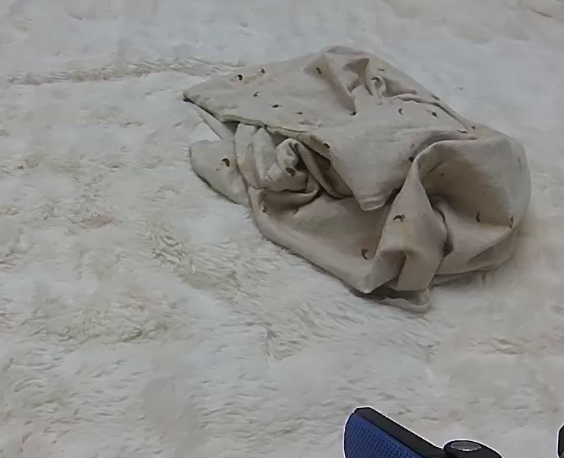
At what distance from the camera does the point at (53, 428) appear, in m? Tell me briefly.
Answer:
The depth of the point at (53, 428) is 0.278 m.
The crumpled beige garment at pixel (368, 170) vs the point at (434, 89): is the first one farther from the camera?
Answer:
Nope
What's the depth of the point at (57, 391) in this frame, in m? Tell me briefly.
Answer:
In this image, the depth of the point at (57, 391) is roughly 0.297 m.
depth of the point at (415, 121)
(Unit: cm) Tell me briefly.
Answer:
The z-distance from the camera to the point at (415, 121) is 40.5 cm.
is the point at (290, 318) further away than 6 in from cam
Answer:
Yep
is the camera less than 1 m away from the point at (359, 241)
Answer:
Yep
